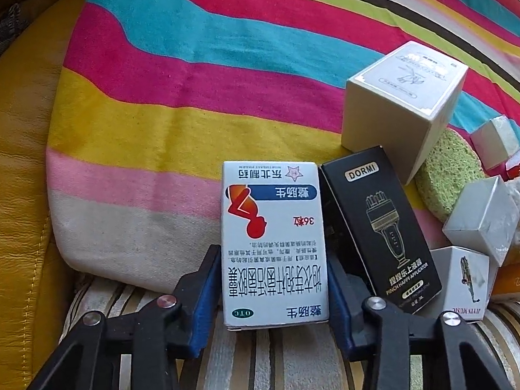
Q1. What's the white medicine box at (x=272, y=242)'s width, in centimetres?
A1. 3.9

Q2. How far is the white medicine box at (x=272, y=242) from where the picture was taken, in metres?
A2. 0.095

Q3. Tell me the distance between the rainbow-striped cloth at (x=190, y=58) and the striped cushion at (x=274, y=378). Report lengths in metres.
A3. 0.199

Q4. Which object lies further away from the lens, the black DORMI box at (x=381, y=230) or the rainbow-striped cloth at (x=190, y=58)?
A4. rainbow-striped cloth

